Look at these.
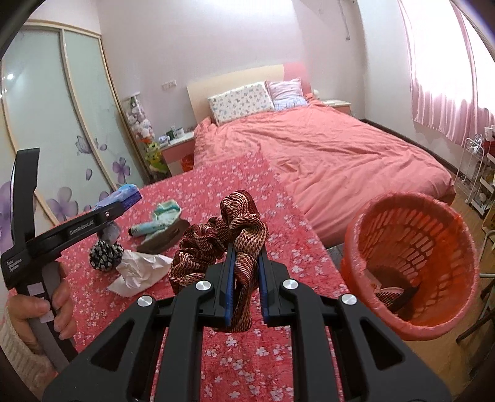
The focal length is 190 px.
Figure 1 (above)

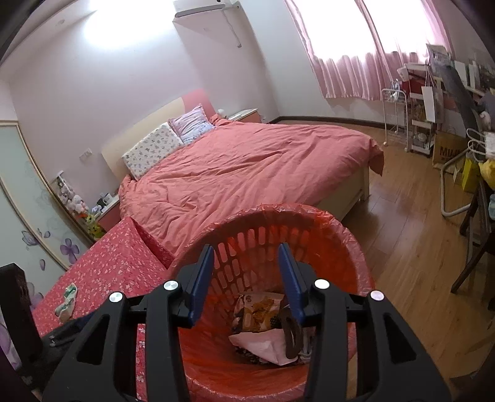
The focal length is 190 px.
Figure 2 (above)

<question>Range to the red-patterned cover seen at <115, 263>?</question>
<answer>318 mm</answer>
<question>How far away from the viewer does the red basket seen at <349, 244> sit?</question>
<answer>183 mm</answer>
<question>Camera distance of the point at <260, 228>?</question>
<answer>302 mm</answer>
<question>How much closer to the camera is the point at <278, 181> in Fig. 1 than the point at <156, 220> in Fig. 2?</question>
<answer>518 mm</answer>
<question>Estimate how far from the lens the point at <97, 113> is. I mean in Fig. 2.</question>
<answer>1502 mm</answer>
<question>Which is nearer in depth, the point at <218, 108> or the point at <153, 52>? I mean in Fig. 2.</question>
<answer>The point at <153, 52></answer>
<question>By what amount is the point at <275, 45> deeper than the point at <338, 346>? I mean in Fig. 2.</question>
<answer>1940 mm</answer>
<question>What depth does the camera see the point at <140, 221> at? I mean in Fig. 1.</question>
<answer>373 mm</answer>
